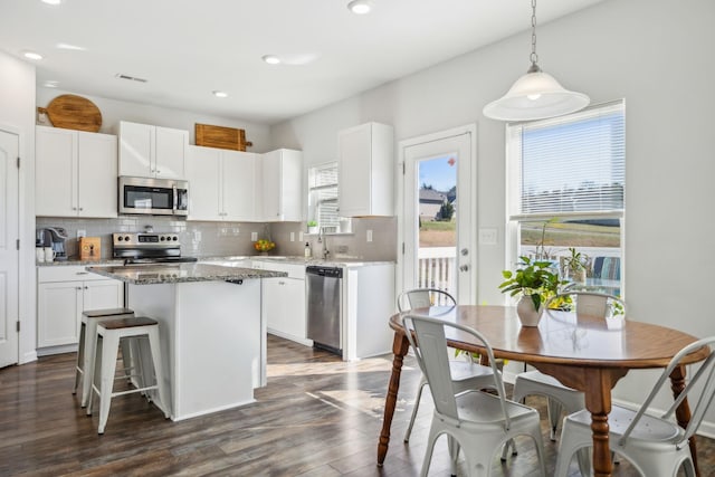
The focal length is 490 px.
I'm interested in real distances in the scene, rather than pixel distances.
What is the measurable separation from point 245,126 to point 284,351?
10.8 ft

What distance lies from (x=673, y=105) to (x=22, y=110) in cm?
510

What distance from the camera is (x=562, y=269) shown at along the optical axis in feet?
11.4

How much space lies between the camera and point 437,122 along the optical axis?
433 cm

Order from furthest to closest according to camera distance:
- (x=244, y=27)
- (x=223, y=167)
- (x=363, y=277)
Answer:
1. (x=223, y=167)
2. (x=363, y=277)
3. (x=244, y=27)

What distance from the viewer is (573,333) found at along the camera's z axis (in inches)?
82.4

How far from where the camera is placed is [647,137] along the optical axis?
2.97m

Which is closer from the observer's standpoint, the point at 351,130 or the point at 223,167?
the point at 351,130

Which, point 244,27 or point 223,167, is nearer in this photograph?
point 244,27

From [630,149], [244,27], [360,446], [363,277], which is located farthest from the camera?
[363,277]

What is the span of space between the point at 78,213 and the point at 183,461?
354 centimetres

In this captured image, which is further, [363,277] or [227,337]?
[363,277]

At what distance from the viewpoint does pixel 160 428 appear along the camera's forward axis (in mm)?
2797

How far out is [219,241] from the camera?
6340 millimetres

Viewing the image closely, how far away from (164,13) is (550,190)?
3.01 metres

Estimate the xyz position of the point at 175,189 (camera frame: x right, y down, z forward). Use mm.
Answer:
(-2091, -566, 5594)

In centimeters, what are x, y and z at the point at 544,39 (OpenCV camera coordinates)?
(135, -144, 351)

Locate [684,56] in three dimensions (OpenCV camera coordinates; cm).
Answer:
(190, -106, 282)

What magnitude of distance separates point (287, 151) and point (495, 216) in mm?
3077

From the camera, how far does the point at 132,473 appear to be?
2.27 meters

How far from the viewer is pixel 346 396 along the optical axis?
3.41m

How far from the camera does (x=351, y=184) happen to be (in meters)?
4.84

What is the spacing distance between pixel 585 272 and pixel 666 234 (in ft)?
1.88
